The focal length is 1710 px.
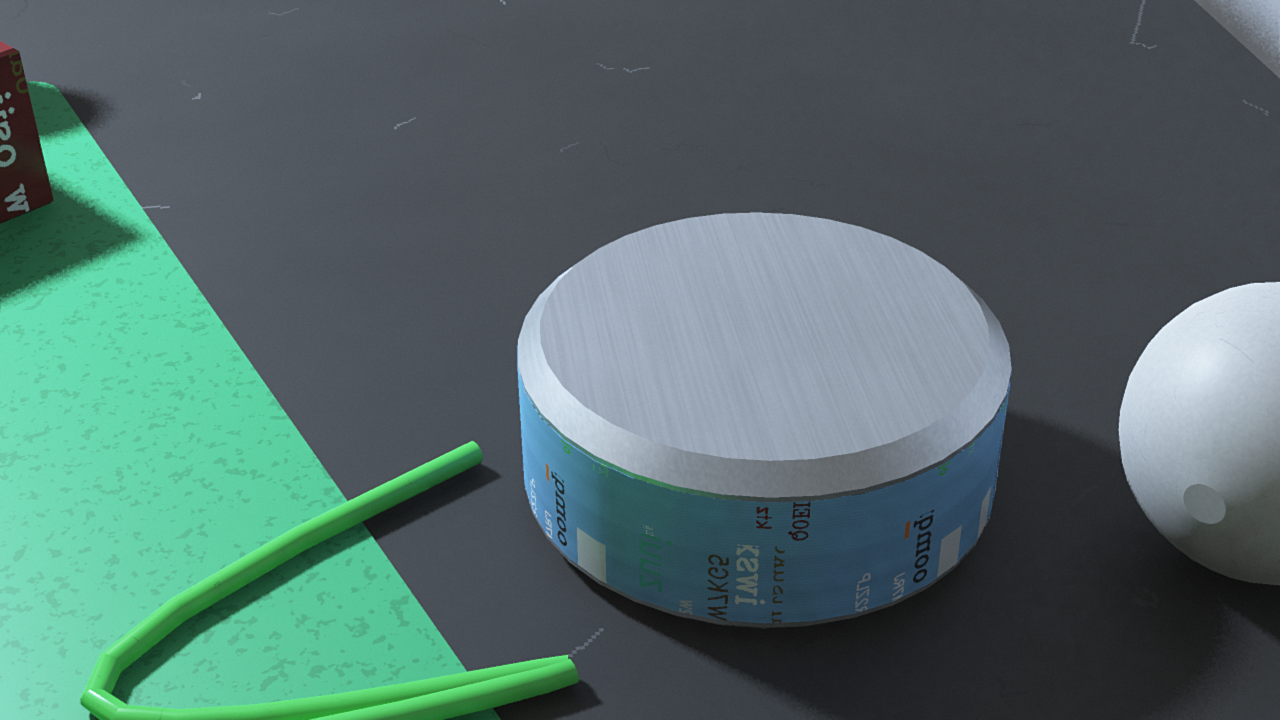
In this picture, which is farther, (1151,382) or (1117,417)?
(1117,417)

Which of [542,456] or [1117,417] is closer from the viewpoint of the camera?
[542,456]

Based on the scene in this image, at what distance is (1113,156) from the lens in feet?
1.37

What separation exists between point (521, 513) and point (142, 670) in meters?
0.07

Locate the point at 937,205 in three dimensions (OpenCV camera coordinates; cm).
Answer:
(6.9, -3.6, 39.9)

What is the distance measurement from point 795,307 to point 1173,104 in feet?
0.62

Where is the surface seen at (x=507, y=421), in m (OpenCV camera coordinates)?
(-0.026, 0.012, 0.331)

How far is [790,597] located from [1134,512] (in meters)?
0.07

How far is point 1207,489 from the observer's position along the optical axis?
0.879ft

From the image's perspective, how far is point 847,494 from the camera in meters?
0.26

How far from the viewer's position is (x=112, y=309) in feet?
1.20

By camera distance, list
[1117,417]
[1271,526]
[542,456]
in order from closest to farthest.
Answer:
1. [1271,526]
2. [542,456]
3. [1117,417]

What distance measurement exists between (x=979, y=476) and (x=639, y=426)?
5.8 cm

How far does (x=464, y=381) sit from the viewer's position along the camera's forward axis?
342 mm

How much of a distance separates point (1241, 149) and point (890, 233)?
9.9 cm

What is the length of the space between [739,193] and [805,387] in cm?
13.3

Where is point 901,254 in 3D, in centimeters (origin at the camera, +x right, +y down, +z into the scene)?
(4.8, -1.9, 31.3)

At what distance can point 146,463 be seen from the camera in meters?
0.32

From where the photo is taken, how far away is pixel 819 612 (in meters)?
0.28

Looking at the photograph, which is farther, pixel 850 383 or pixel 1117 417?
pixel 1117 417

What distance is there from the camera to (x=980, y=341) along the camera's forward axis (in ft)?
0.95

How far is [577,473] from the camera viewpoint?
0.28 metres

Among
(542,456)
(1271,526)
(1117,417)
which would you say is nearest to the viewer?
(1271,526)
